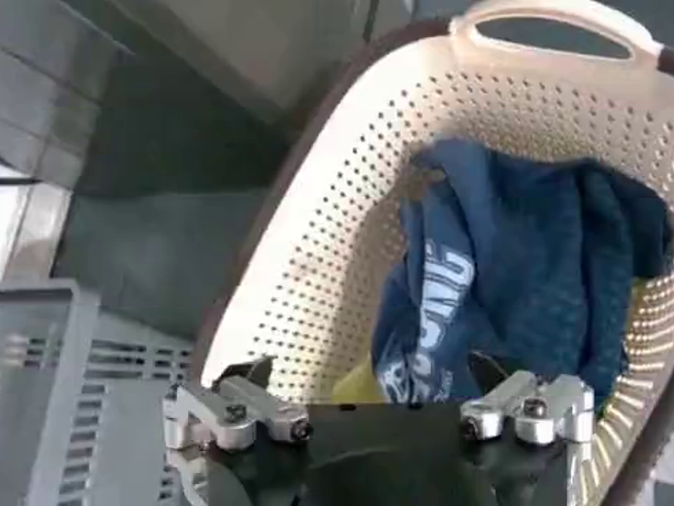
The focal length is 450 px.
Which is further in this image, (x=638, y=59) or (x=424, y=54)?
(x=424, y=54)

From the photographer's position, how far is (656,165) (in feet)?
1.006

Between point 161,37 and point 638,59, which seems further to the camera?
point 161,37

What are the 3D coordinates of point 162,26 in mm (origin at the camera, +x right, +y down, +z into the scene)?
(-129, -168, 342)

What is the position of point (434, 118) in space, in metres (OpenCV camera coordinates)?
(0.087, -0.119, 0.401)

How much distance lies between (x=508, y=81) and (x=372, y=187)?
152mm

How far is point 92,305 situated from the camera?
46.7 cm

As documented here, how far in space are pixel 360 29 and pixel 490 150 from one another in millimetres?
230

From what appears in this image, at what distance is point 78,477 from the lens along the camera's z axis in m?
0.458

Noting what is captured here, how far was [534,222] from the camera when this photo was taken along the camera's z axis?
0.386 m

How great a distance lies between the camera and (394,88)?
0.376 meters

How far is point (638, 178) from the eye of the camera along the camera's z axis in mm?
332

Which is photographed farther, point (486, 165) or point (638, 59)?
point (486, 165)

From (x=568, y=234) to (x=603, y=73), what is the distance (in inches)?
5.19

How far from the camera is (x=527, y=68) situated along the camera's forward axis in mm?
312

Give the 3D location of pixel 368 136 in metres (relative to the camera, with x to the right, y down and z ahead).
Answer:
(0.028, -0.102, 0.400)

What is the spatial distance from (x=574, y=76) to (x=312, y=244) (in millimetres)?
245

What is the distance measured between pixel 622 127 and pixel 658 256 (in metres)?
0.108

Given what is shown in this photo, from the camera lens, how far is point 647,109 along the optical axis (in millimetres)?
274

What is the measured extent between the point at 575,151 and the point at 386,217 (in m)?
0.183

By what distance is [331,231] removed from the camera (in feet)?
1.408
